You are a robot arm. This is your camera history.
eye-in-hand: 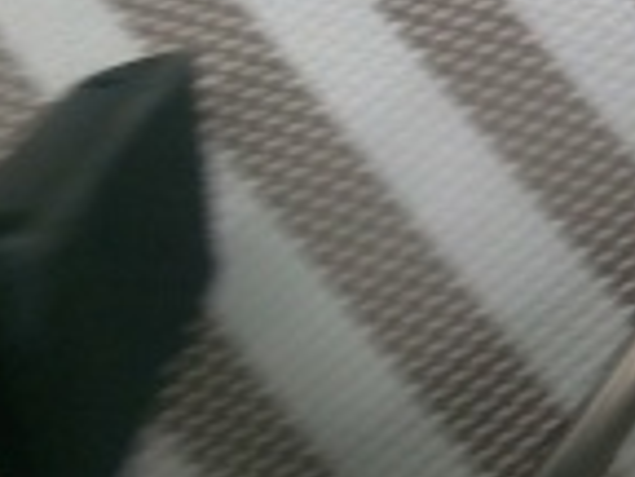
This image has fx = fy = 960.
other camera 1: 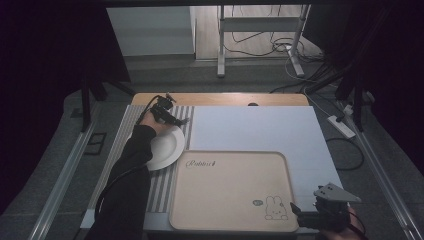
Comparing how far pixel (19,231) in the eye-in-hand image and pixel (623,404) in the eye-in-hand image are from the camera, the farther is pixel (623,404) in the eye-in-hand image.
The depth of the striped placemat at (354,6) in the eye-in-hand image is 10.2 centimetres.
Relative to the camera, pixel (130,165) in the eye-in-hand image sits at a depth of 7.9 centimetres.
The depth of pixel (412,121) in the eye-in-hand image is 10.0 centimetres.
